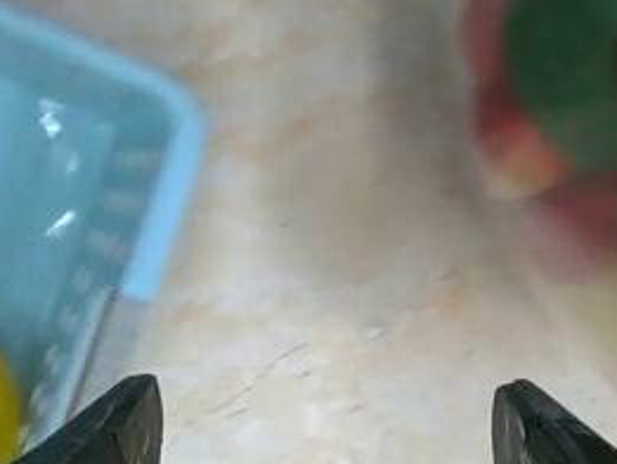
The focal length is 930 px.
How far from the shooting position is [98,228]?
319 millimetres

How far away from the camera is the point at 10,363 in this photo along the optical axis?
13.23 inches

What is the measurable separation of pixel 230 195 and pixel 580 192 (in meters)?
0.146

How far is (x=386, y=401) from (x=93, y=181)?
0.156 m

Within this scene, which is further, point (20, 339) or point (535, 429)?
point (20, 339)

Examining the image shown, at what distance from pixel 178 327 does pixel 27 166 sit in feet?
0.276

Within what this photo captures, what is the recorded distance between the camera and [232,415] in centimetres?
37.6

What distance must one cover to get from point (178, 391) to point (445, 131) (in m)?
0.158

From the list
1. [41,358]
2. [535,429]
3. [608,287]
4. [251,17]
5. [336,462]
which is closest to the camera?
[535,429]

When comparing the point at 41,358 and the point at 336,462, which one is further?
the point at 336,462

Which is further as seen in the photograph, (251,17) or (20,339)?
(251,17)

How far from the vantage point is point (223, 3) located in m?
0.365

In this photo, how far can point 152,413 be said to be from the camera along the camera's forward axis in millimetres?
146

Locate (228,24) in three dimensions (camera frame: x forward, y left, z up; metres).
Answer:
(0.366, 0.031, 0.080)

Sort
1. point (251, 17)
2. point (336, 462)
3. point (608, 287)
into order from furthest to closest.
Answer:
point (336, 462), point (251, 17), point (608, 287)

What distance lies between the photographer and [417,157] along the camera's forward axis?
397 millimetres

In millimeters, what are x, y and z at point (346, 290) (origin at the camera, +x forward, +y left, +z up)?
(389, -16, -25)

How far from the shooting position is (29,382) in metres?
0.328

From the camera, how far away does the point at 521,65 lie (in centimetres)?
29.1

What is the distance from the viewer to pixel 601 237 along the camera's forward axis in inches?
10.72

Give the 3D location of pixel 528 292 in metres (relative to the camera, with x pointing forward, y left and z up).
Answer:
(0.420, -0.100, -0.028)

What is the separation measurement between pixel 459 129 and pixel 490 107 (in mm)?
99

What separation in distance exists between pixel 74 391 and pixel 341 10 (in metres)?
0.194
